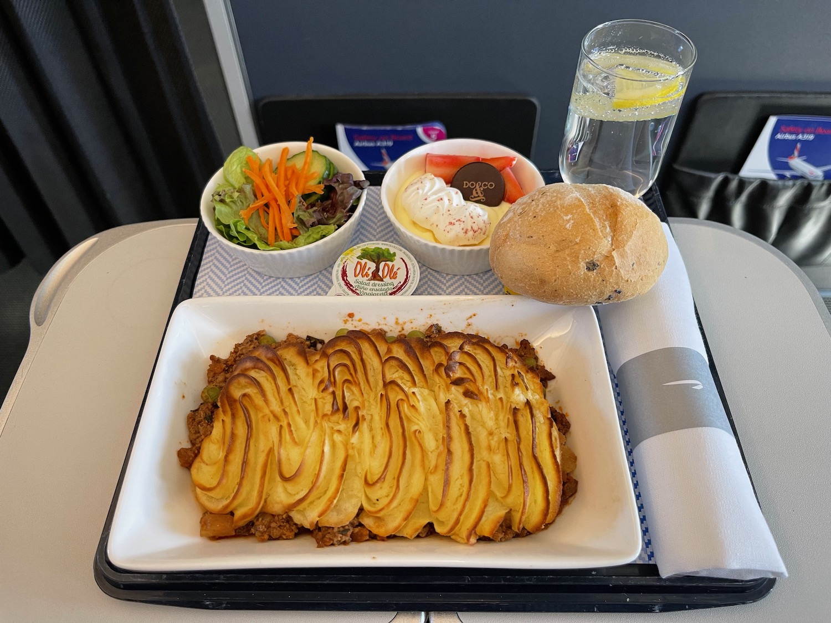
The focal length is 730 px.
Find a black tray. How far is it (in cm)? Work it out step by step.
Location: (422, 580)
Edges: (98, 545), (771, 585)
Apparent span = √((771 - 98)² + (585 - 545)²) = 674 px
Actual span ≈ 31.1 cm
Distance = focal length × actual span / apparent span = 730 × 31.1 / 674 = 33.7 cm
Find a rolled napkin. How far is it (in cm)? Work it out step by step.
Location: (685, 438)
Edges: (665, 224), (724, 576)
Apparent span = √((724 - 665)² + (576 - 224)²) = 357 px
Actual span ≈ 17.2 cm
Distance = focal length × actual span / apparent span = 730 × 17.2 / 357 = 35.2 cm
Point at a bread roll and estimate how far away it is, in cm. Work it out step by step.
Location: (578, 245)
Edges: (490, 245), (665, 245)
Apparent span = 665 - 490 = 175 px
Actual span ≈ 8.7 cm
Distance = focal length × actual span / apparent span = 730 × 8.7 / 175 = 36.3 cm
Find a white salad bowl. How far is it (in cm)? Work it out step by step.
Location: (298, 255)
Edges: (220, 243), (365, 199)
Apparent span = √((365 - 220)² + (243 - 199)²) = 152 px
Actual span ≈ 9.0 cm
Distance = focal length × actual span / apparent span = 730 × 9.0 / 152 = 43.2 cm
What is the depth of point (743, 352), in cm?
42.5
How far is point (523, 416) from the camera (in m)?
0.35
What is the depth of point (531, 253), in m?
0.36
